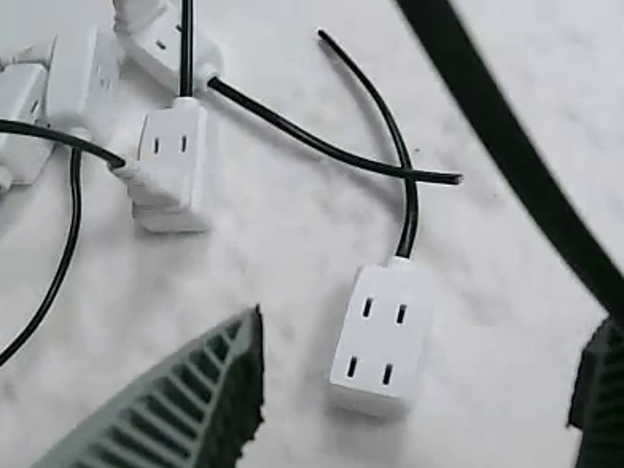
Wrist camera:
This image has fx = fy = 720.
1. What's the z-distance of the surface at column 193, row 179 from the camera? A rough figure will do. Reply in plain English.
Approximately 11 in.
2. What's the distance from my viewpoint to the surface at column 325, row 413? A rough figure will do. Reply in plain English.
That's 10 in.
3. Guess how far the surface at column 207, row 292 is from the lens. A rough figure will do. Reply in plain English.
Estimated at 11 in.
4. i need the depth for the surface at column 476, row 11
A rough figure will do. Reply in plain English.
Maybe 13 in.
5. How far away from the viewer does the surface at column 521, row 292 sit? A rough figure will do. Reply in plain English.
About 10 in.
